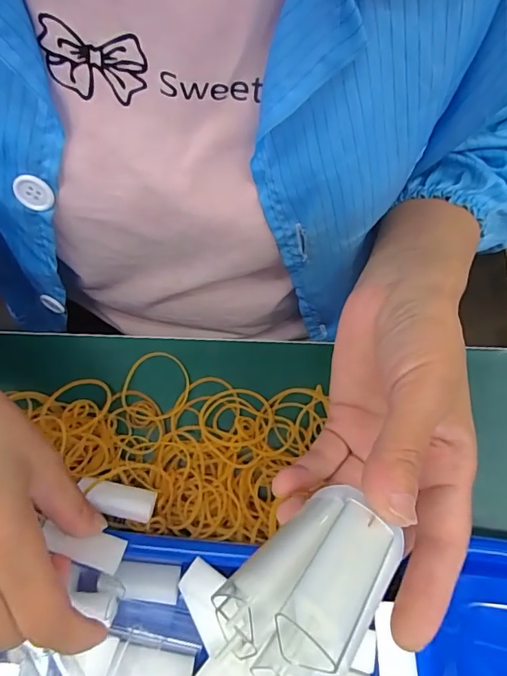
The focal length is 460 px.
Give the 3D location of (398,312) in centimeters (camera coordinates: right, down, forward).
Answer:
(6.5, -1.2, 20.4)

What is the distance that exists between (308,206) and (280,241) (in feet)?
0.10

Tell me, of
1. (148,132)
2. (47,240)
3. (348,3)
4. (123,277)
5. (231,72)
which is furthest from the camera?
(123,277)

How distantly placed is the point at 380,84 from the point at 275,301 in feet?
0.58

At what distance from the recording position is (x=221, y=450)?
11.29 inches

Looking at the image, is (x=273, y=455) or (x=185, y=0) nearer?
(x=185, y=0)

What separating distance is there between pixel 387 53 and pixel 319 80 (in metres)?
0.03

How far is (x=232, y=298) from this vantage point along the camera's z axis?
33.9 cm

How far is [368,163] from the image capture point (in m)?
0.22

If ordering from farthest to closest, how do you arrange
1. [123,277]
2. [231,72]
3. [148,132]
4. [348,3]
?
[123,277], [148,132], [231,72], [348,3]

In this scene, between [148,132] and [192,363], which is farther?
[192,363]

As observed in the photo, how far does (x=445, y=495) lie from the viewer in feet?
0.62

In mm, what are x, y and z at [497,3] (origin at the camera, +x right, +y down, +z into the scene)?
(99, -136, 186)

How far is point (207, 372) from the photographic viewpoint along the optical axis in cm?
31.1

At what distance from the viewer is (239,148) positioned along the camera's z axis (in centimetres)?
22.0

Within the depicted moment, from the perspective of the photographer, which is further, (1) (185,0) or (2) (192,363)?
(2) (192,363)

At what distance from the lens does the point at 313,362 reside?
1.019 ft

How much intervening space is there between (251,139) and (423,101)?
0.257ft

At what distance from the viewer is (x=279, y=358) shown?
1.037ft

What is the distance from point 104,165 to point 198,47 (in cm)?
7.3

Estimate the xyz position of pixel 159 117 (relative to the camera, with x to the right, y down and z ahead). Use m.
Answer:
(-0.044, -0.103, 0.213)

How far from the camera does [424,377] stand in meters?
0.18

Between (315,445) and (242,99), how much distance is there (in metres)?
0.17
